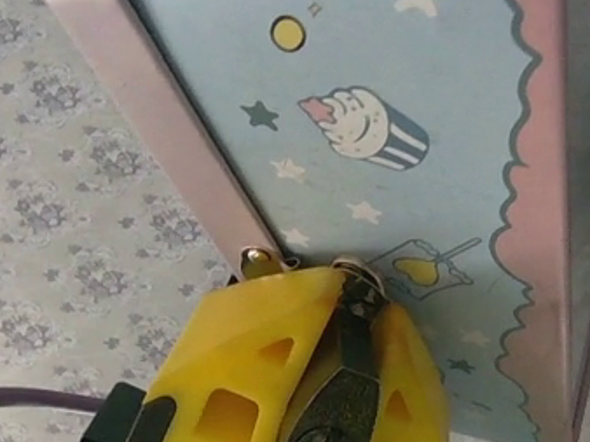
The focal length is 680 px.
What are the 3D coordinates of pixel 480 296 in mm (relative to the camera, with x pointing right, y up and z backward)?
(32, -13, -116)

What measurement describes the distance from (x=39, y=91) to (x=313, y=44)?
64.3 cm

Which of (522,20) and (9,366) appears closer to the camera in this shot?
(522,20)

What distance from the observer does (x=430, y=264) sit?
4.56 inches

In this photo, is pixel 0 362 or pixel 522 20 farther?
pixel 0 362

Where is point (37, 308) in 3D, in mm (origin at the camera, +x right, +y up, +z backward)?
(-246, -84, -653)

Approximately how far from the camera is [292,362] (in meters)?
0.12

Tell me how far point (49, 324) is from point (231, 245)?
56.5 centimetres

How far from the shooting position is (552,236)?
98 mm

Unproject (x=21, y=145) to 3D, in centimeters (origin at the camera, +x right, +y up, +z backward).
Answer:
(-26.3, 7.2, -67.0)

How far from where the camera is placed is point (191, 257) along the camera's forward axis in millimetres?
663

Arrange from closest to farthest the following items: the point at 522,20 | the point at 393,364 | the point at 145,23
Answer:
the point at 522,20 → the point at 145,23 → the point at 393,364

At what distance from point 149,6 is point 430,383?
82mm

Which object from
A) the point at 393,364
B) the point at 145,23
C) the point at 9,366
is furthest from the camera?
the point at 9,366

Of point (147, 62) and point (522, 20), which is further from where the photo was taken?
point (147, 62)

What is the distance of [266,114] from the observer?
0.11 m

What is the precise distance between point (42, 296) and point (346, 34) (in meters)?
0.62

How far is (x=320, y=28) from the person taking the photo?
0.09 m

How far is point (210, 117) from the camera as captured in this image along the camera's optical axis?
0.11 metres

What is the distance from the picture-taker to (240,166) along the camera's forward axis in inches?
4.75

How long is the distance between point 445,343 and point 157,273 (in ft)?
1.81

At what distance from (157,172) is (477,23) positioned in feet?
2.01

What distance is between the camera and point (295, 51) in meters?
0.09
